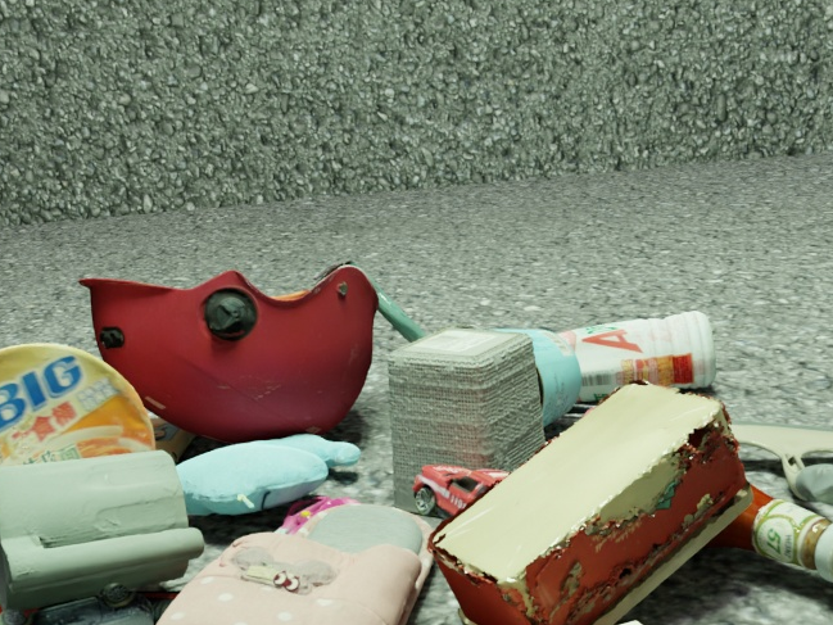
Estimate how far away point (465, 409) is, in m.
0.780
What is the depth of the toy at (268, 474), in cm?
85.3
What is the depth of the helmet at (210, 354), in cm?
95.9
